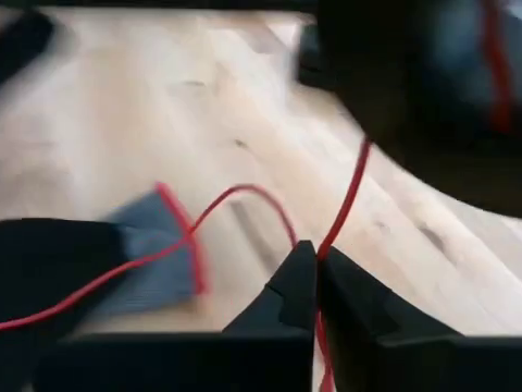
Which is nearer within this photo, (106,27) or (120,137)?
(120,137)

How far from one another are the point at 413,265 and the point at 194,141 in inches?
7.58

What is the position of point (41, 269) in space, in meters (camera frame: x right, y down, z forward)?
(-0.110, 0.037, 0.182)

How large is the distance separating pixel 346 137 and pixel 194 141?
0.465 feet

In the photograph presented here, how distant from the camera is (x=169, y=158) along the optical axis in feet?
0.894

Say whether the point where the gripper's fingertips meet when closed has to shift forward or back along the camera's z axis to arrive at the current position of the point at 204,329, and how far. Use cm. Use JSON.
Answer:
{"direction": "forward", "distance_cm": 8.1}

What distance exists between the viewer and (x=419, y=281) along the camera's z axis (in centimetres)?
23.2

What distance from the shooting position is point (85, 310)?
17.4cm

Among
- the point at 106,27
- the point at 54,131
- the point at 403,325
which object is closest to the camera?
the point at 403,325

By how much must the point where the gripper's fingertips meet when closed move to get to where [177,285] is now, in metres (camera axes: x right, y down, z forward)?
(-0.062, 0.028, 0.080)

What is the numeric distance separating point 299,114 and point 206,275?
19.9cm

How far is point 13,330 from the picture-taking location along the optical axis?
16.3cm

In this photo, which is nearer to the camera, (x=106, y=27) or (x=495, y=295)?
(x=495, y=295)

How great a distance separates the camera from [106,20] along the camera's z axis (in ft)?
1.329

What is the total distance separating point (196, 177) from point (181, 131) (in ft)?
0.174

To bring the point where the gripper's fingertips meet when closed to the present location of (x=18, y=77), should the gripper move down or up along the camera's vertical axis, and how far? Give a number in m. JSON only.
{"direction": "up", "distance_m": 0.047}

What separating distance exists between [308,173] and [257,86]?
130mm

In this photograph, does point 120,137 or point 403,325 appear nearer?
point 403,325

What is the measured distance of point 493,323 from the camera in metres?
0.219

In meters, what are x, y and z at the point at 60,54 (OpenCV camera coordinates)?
(-0.188, -0.132, 0.341)

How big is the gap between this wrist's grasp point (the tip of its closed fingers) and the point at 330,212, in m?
0.158

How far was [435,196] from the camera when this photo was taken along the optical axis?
0.296m

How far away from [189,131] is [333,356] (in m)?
0.246

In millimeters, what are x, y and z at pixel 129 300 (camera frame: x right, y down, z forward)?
(-67, 53, 183)

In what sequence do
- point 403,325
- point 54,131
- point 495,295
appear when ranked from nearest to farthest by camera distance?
point 403,325, point 495,295, point 54,131

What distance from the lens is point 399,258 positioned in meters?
0.243

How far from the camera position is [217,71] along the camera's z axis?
1.226 ft
